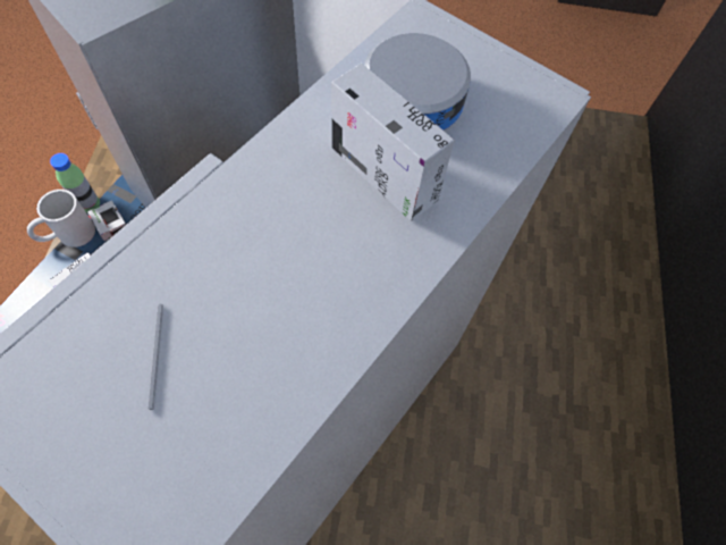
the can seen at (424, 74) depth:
45.7 centimeters
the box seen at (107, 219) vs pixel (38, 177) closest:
The box seen at (107, 219)
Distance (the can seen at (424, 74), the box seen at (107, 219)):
85.1 centimeters
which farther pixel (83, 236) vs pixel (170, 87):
Pixel (83, 236)
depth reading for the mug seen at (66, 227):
105.6 centimeters
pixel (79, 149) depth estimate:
229.0 centimeters
